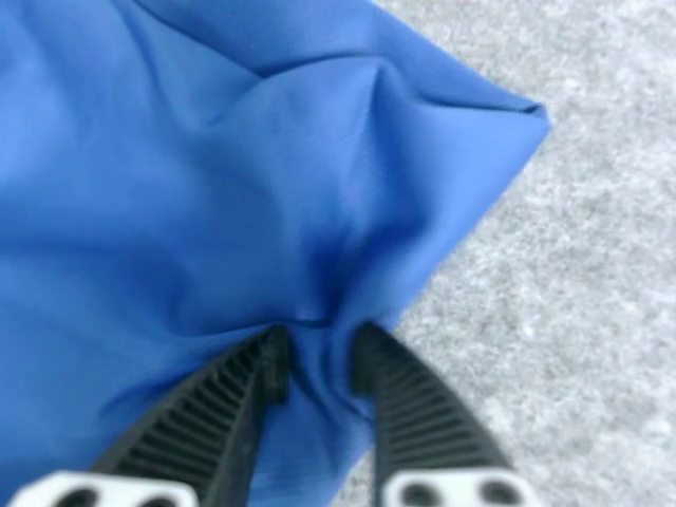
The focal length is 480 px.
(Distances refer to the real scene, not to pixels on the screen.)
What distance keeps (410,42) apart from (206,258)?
0.085 meters

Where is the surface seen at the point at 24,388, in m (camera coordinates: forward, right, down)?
(0.135, -0.086, 0.039)

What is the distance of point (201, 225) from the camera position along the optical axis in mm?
141

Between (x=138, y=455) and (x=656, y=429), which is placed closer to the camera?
(x=138, y=455)

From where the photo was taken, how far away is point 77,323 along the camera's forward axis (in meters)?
0.139

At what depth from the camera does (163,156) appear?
144mm

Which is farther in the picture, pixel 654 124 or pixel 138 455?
pixel 654 124

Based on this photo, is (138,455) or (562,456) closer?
(138,455)

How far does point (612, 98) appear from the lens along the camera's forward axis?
14.6cm

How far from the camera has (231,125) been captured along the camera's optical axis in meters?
0.140

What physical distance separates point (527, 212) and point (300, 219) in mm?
67

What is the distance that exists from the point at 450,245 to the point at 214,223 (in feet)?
0.222

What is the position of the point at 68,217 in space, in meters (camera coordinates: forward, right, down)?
(0.143, -0.078, -0.009)

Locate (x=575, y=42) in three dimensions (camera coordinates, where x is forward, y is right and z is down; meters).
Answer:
(0.151, 0.077, -0.065)

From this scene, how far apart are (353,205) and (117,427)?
8.8cm

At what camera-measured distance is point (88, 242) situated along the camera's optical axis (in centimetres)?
14.3

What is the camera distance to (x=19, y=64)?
15.0 centimetres

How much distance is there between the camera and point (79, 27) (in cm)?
14.9

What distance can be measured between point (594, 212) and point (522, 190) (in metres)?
0.021

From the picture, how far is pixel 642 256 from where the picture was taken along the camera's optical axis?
136 mm

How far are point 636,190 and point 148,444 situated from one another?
0.143m
